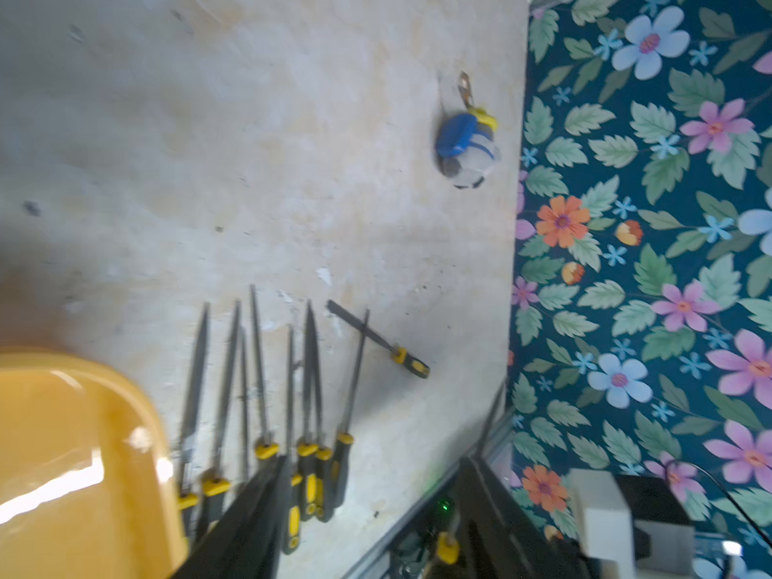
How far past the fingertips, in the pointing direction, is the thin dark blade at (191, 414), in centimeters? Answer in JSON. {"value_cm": 9.5}
